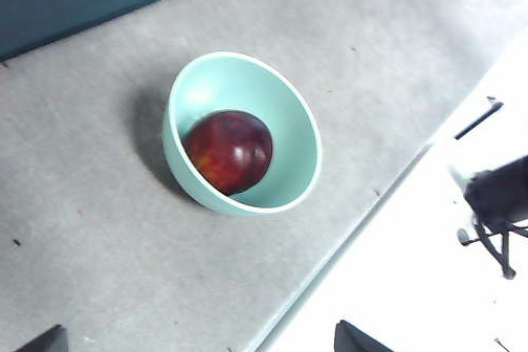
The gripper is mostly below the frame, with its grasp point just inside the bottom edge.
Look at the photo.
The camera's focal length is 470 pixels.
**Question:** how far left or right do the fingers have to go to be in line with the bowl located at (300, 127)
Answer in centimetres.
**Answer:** 7.3 cm right

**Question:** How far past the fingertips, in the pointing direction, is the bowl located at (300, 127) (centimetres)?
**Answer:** ~26.1 cm

